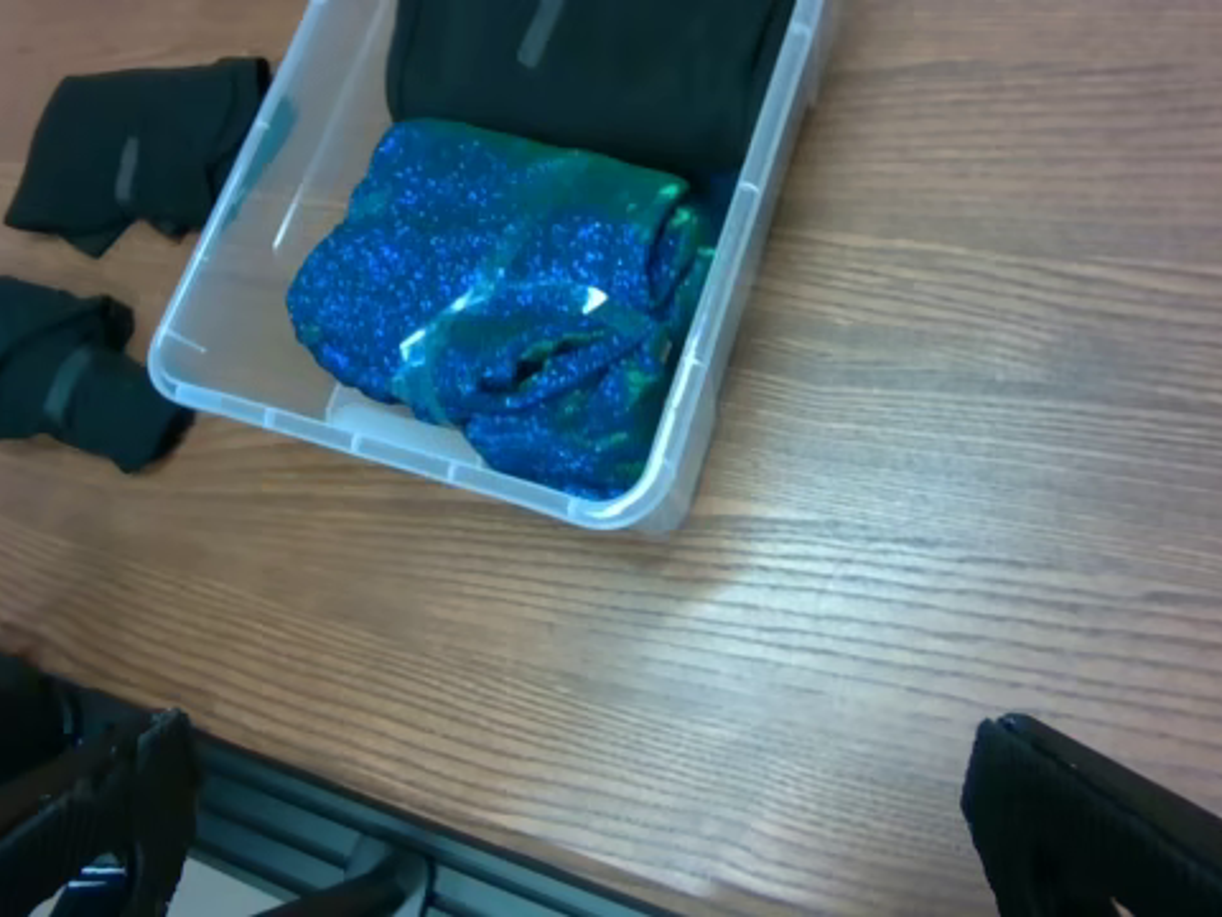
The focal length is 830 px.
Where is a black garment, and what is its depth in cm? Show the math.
Position in the image: (8, 357)
Opposite edges: (22, 435), (56, 292)
Size in the image = sqrt((56 - 22)^2 + (435 - 292)^2) = 147 px
True size ≈ 10.4 cm
Depth = focal length * true size / size in the image = 830 * 10.4 / 147 = 58.7 cm
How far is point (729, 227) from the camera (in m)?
0.336
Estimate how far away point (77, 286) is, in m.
0.640
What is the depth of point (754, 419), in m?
0.453
